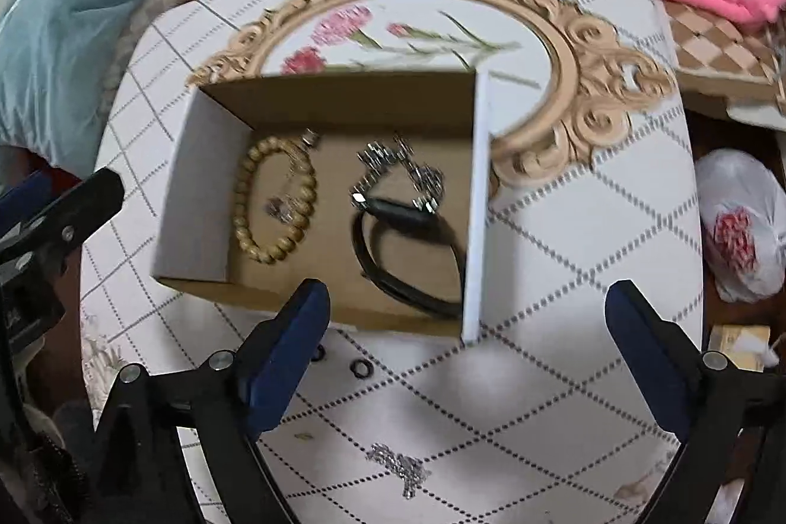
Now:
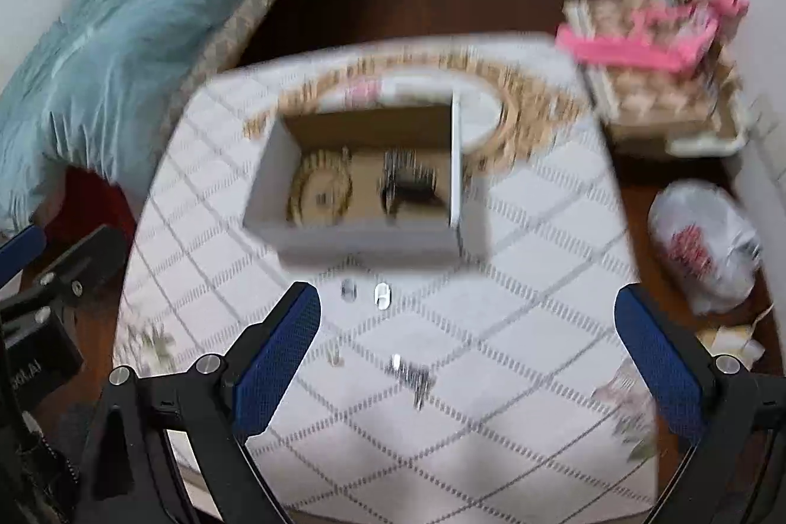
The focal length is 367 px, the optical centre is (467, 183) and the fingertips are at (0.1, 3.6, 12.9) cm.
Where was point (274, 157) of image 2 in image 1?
[196, 154]
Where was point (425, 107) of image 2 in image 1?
[433, 72]
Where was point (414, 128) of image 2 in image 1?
[415, 105]
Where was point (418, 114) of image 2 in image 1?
[421, 84]
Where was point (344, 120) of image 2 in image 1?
[306, 88]
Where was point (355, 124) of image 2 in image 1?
[323, 95]
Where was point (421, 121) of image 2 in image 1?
[425, 96]
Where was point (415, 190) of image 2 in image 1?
[409, 218]
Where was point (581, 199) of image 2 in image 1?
[663, 230]
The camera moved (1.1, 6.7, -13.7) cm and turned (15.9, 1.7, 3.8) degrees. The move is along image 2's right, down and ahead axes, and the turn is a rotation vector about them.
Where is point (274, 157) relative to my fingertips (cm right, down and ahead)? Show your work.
Match in image 1: (196, 154)
Lens distortion: large, but it has little effect on this depth
Corrected for the turn = (196, 154) rotated by (-15.9, -1.7, -3.8) degrees = (174, 277)
Shift in y = 277 - 157 = 120 px
Pixels from centre = 277 - 183 = 94 px
Depth = (focal length · move down - pixels from centre · move ahead) / shift = (367 · 6.7 - 94 · (-13.7)) / 120 = (2458.9 - (-1287.8)) / 120 = 3746.7 / 120 = 31.2 cm
Right of the camera ≈ -18.2 cm
Down from the camera ≈ -2.4 cm
Offset = (right, down, depth) - fingertips = (-18.2, -2.4, 31.2) - (0.1, 3.6, 12.9) = (-18.3, -6.0, 18.3) cm
Is that point where the fingertips would close? no
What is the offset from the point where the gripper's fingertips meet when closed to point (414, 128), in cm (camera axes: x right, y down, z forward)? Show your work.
Match in image 1: (415, 105)
Lens distortion: small
Corrected for the turn = (415, 105) rotated by (-15.9, -1.7, -3.8) degrees = (403, 212)
Shift in y = 212 - 128 = 84 px
Pixels from centre = 212 - 183 = 29 px
Depth = (focal length · move down - pixels from centre · move ahead) / shift = (367 · 6.7 - 29 · (-13.7)) / 84 = (2458.9 - (-397.3)) / 84 = 2856.2 / 84 = 34.0 cm
Right of the camera = (x - centre x) · depth / focal length = (414 - 467) · 34.0 / 367 = -4.9 cm
Down from the camera = (y - centre y) · depth / focal length = (128 - 183) · 34.0 / 367 = -5.1 cm
Offset = (right, down, depth) - fingertips = (-4.9, -5.1, 34.0) - (0.1, 3.6, 12.9) = (-5.0, -8.7, 21.1) cm
Is that point where the fingertips would close? no
